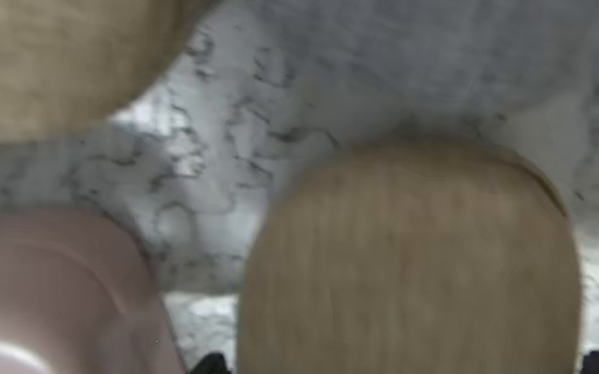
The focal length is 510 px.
Estimate the true distance between point [181, 81] and point [341, 103]. Answer: 30 mm
What distance is point [445, 40] from the camera at? Answer: 61 mm
Find the depth of point [181, 81]. Answer: 100 mm
What depth would a depth sensor at the camera report for point [551, 157]? Answer: 100 mm
Point [89, 71] or point [341, 103]: which one is farther away from the camera? Answer: point [341, 103]
How far does the camera sit from point [288, 80]? Answer: 98 mm
What is the depth value of point [190, 337]? Answer: 126 mm
